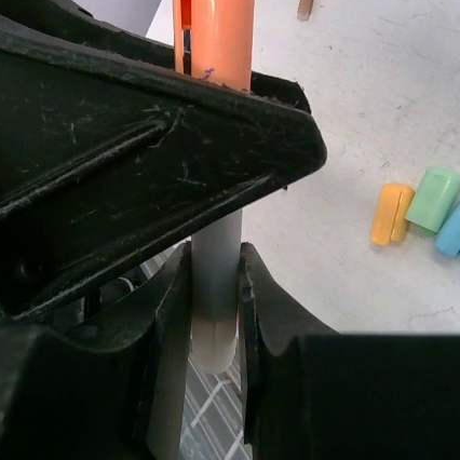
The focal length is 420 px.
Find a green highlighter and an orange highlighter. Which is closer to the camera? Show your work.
Green highlighter: at (441, 185), depth: about 27.0 cm
Orange highlighter: at (217, 7), depth: about 8.9 cm
Depths: 8.9 < 27.0
Closer: orange highlighter
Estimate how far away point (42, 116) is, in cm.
9.0
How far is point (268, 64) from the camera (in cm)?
42.9
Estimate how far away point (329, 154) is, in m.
0.357
